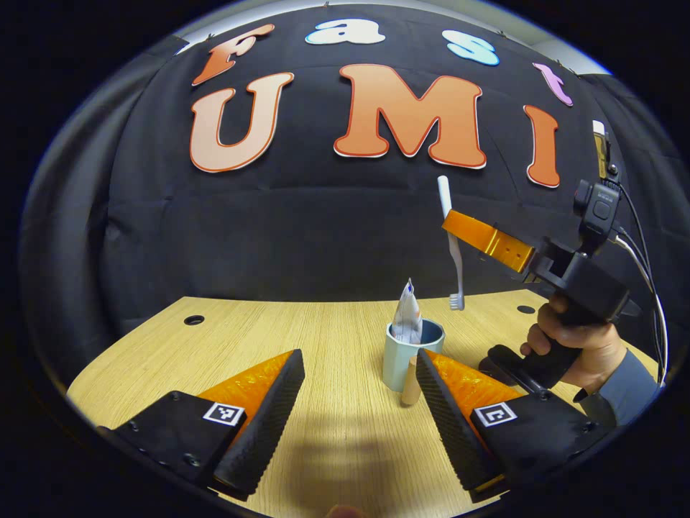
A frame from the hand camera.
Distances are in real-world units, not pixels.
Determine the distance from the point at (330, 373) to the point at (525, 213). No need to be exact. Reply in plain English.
The distance from the point at (330, 373) to the point at (525, 213) is 26 in.
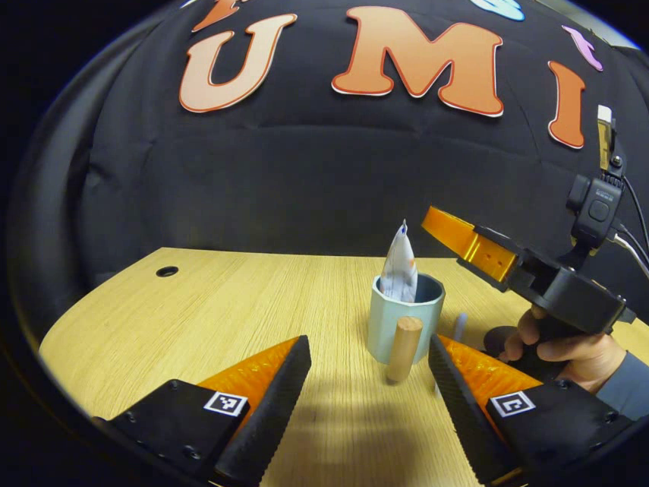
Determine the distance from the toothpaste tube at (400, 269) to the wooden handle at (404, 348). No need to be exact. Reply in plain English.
The distance from the toothpaste tube at (400, 269) to the wooden handle at (404, 348) is 3 in.
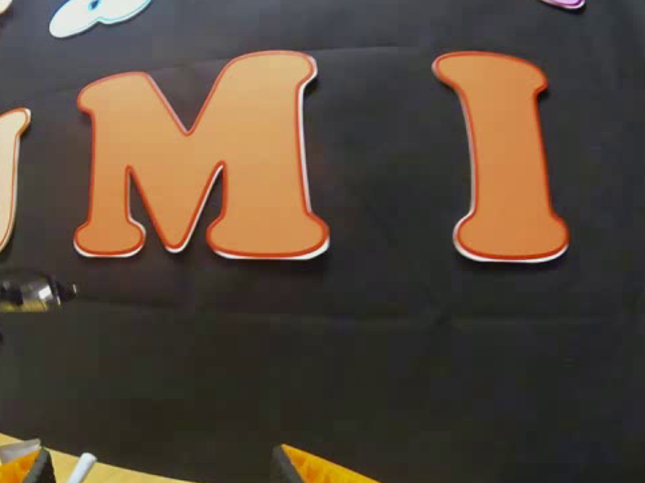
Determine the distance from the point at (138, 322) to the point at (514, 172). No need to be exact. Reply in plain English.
The distance from the point at (138, 322) to the point at (514, 172) is 20 in.
